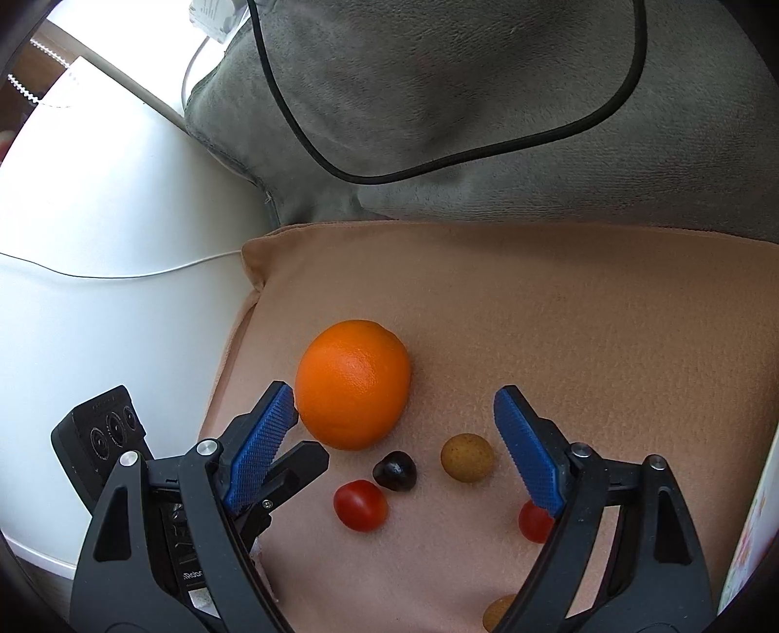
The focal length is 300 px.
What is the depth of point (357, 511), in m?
0.139
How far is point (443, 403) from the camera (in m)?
0.163
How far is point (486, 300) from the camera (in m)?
0.172
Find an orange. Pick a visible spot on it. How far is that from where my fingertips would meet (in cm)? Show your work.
Where the fingertips would meet: at (394, 391), depth ≈ 12.9 cm
Orange: at (353, 383), depth ≈ 14.4 cm
Forward = object depth − fingertip depth = 14.4 − 12.9 = 1.5 cm
Right of the fingertips ≈ -2.0 cm
Down from the fingertips ≈ 0.1 cm
Total distance = √(forward² + right² + down²) = √(1.5² + (-2.0)² + 0.1²) = 2.5 cm
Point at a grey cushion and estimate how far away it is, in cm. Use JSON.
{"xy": [463, 98], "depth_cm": 10.4}
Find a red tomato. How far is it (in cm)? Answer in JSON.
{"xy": [361, 505], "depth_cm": 14.0}
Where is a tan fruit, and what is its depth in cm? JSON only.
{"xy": [468, 458], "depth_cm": 12.4}
